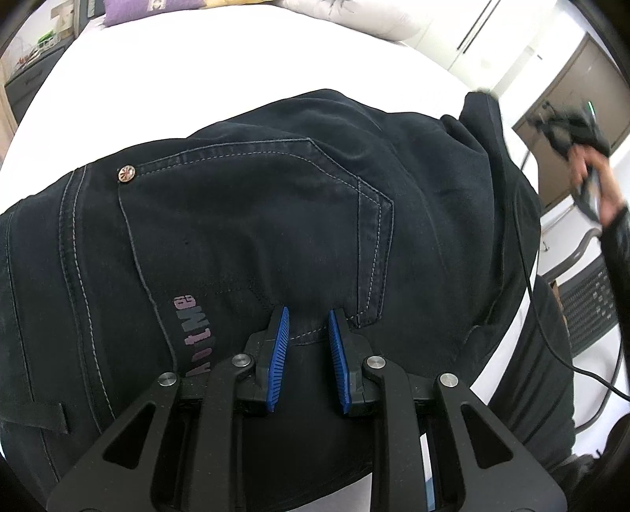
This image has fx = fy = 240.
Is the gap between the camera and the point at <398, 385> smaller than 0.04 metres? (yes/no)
no
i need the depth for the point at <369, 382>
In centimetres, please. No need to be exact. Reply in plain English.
Looking through the camera, the point at <369, 382> is about 7 centimetres away.
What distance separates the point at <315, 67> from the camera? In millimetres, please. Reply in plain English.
Measured from the camera, the point at <315, 67> is 346 millimetres away.
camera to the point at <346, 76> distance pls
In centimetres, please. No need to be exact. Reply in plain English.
In this image, the depth of the point at <346, 76> is roughly 36 centimetres.
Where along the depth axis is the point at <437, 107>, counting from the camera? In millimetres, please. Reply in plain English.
The depth of the point at <437, 107> is 441 millimetres.
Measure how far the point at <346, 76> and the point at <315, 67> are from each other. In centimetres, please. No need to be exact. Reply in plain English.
The 3D distance between the point at <346, 76> and the point at <315, 67> comes to 6 centimetres.
